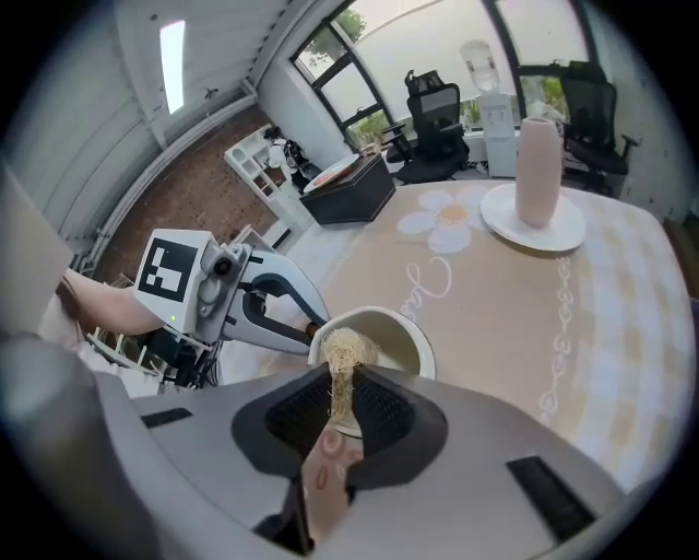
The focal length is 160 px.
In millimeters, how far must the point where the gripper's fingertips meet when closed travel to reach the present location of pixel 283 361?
171

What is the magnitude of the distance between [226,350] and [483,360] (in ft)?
1.624

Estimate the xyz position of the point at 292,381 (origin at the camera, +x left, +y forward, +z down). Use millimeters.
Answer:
(27, 74, 49)

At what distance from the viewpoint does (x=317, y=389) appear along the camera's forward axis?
8.2cm

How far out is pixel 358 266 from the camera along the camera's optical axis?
0.272 meters

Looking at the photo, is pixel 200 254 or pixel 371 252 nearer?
pixel 200 254

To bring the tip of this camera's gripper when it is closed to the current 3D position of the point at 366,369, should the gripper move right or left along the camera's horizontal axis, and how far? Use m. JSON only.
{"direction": "right", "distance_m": 0.020}

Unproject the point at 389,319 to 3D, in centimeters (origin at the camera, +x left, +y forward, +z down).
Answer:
(-3.3, 11.9, 2.7)

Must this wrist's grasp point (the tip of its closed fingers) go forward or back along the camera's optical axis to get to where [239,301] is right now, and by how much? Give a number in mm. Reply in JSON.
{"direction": "forward", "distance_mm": 41}

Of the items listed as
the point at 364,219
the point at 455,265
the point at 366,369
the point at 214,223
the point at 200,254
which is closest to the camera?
the point at 366,369

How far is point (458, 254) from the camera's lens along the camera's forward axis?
185 millimetres

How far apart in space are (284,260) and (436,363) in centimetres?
17.9

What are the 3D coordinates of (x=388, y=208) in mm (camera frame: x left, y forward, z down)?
(-93, 333, -162)

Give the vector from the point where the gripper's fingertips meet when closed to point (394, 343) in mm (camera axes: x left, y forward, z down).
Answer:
(-51, 33, 1)

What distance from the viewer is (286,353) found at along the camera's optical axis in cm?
24.1

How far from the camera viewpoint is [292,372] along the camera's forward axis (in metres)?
0.085

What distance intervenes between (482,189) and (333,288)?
0.318m

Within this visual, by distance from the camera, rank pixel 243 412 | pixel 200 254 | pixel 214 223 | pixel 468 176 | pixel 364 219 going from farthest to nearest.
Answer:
pixel 214 223 → pixel 468 176 → pixel 364 219 → pixel 200 254 → pixel 243 412

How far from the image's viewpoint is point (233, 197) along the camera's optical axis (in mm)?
2350

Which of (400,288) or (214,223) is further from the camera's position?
(214,223)

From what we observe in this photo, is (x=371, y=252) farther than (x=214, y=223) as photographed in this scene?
No

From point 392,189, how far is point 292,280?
33.4cm

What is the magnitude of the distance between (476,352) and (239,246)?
9.74 inches

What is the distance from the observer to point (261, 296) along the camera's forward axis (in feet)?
0.594

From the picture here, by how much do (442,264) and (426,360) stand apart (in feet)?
0.469

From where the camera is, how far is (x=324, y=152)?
8.112 feet

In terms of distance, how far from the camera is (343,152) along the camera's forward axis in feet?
7.747
